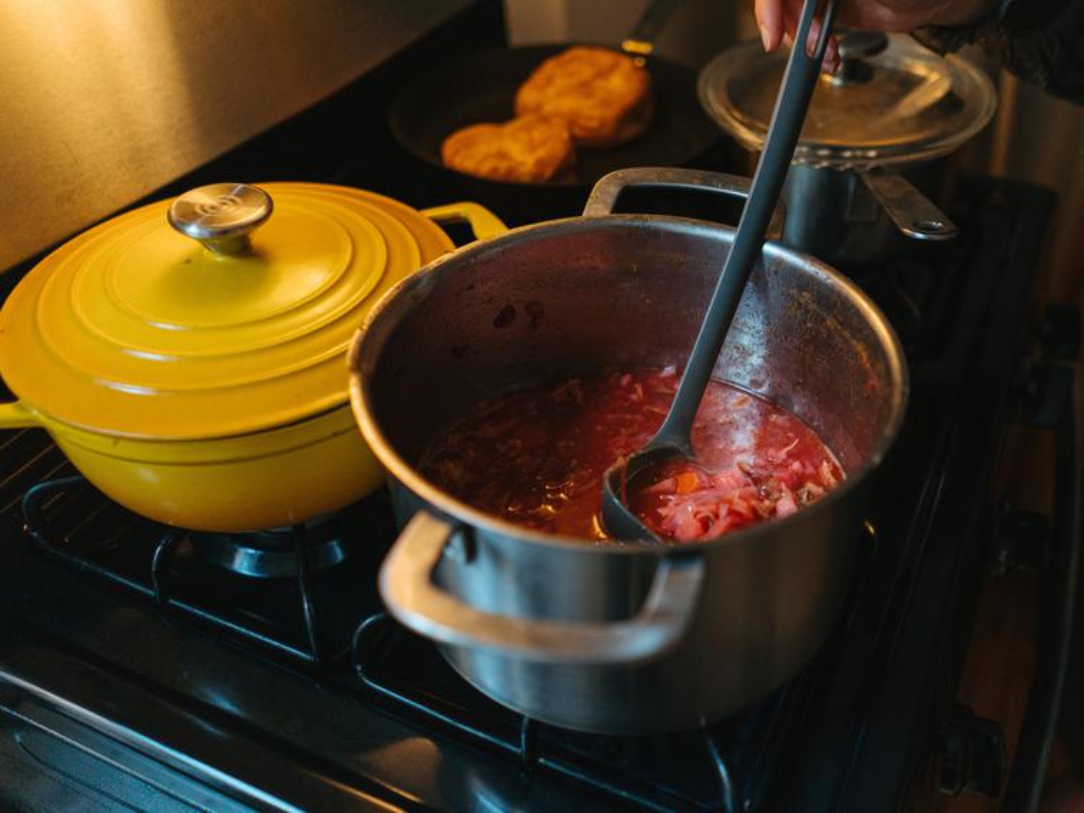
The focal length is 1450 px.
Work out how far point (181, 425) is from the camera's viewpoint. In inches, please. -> Approx. 26.1 inches.
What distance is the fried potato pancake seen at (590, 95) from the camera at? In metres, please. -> Approx. 1.083 metres.
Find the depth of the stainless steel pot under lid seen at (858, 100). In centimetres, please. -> Approx. 96.9 centimetres.
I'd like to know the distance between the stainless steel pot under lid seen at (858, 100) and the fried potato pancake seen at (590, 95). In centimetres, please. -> Approx. 21.8 centimetres.
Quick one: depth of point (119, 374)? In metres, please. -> Approx. 0.682 metres.
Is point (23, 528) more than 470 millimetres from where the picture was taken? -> Yes.
